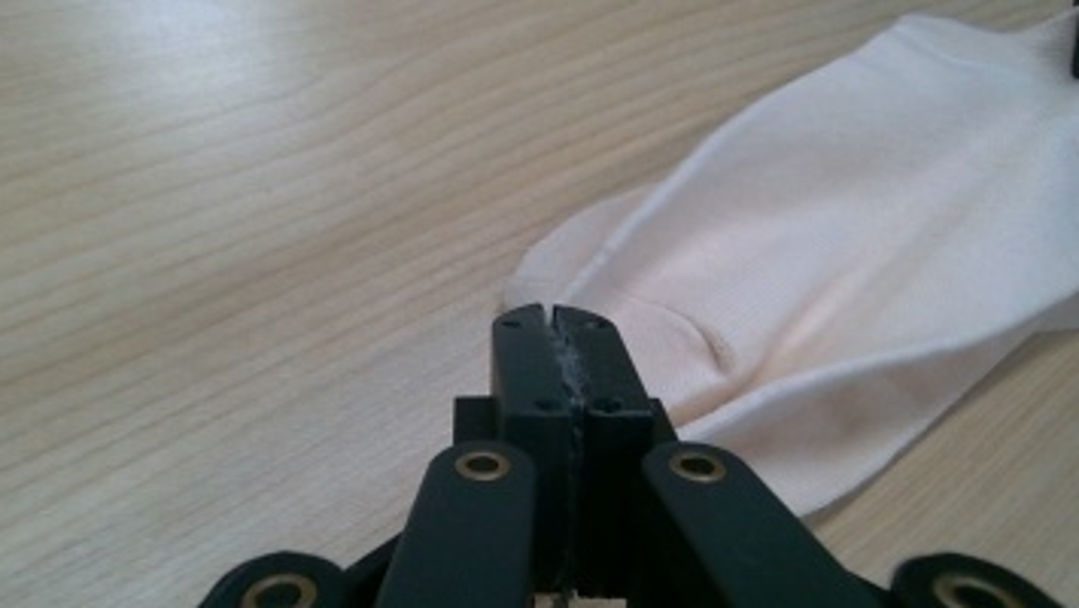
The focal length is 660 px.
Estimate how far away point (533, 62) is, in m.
0.19
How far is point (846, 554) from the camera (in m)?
0.12
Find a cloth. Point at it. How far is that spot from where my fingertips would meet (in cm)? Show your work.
Where the fingertips would meet: at (539, 396), depth ~ 11.4 cm
Cloth: at (882, 232), depth ~ 16.9 cm
Ahead = object depth - fingertip depth = 16.9 - 11.4 = 5.5 cm
Right of the fingertips ~ 9.3 cm
Down from the fingertips ~ -3.9 cm
Distance = sqrt(ahead**2 + right**2 + down**2) = sqrt(5.5**2 + 9.3**2 + (-3.9)**2) = 11.5 cm
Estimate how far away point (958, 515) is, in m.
0.14
